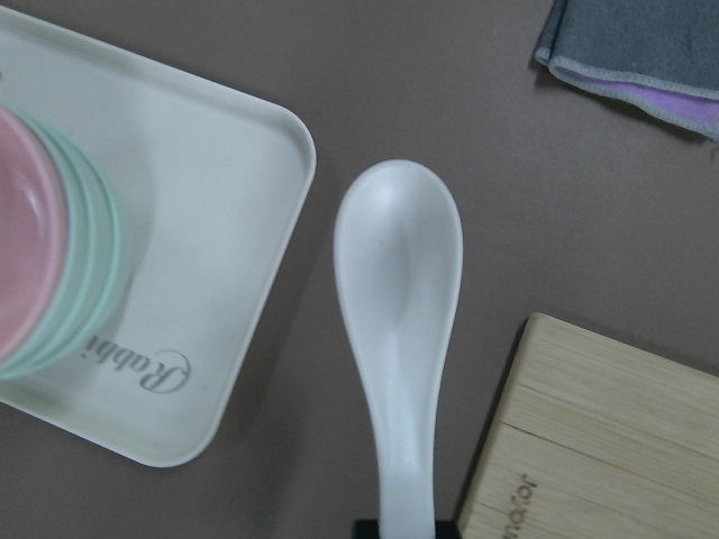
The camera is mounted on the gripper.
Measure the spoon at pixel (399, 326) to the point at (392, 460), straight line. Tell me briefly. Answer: approx 0.043 m
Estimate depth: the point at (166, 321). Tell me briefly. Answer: 0.307 m or so.
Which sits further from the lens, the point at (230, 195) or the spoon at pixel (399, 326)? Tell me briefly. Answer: I think the point at (230, 195).
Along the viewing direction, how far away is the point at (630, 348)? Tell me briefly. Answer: That's 0.283 m.
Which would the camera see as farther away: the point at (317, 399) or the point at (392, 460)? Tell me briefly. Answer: The point at (317, 399), by depth.
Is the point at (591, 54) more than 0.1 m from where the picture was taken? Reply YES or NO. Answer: YES.
